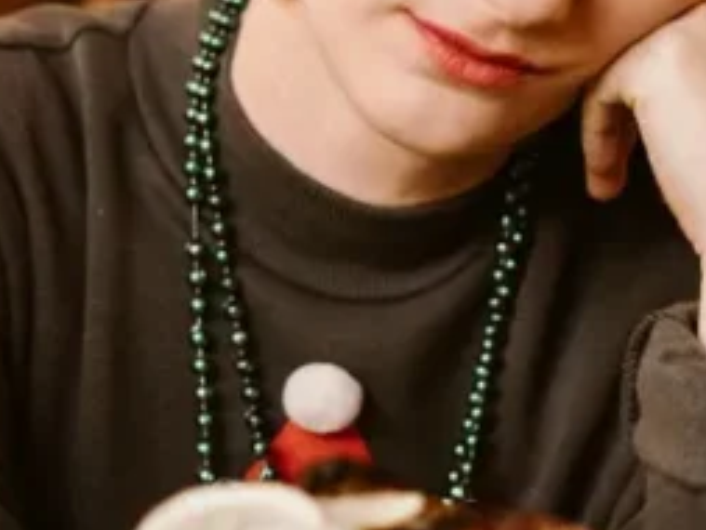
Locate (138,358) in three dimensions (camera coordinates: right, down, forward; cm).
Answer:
(-11, 5, 87)

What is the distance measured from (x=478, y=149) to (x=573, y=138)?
16cm

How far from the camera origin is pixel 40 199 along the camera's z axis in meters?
0.86

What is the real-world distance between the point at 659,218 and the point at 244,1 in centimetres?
25

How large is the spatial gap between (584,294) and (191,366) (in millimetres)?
216

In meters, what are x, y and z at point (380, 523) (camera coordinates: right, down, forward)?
(0.01, 0.07, 0.49)

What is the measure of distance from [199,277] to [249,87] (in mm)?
99

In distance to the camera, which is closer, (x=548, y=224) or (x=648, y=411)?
(x=648, y=411)

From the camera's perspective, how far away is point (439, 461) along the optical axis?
898mm

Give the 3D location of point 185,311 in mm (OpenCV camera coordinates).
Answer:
(-83, 23, 877)

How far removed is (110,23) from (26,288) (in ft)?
0.55

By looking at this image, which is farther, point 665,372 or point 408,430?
point 408,430

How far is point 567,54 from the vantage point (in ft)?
2.50

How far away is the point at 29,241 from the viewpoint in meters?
0.86

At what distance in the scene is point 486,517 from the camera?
0.50 meters

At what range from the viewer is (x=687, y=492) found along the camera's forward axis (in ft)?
2.36

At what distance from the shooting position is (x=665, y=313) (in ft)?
2.65

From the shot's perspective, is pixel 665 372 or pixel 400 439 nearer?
pixel 665 372

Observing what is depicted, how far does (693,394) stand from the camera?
2.36 ft

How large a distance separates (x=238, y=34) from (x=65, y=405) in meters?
0.21

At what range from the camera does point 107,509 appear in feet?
2.83
